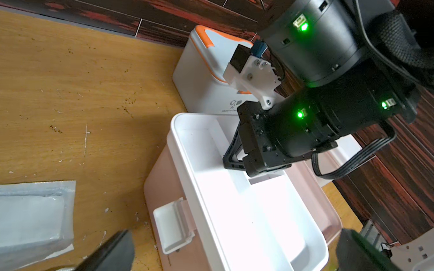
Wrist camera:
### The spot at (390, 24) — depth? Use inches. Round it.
That's 5 in.

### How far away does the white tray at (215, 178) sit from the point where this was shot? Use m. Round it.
Roughly 0.27 m.

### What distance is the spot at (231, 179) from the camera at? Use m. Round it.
Around 0.28 m.

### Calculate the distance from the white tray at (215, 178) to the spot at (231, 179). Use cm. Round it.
I get 2 cm.

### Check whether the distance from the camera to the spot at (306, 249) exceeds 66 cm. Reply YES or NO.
NO

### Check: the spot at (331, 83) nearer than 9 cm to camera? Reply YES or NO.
NO

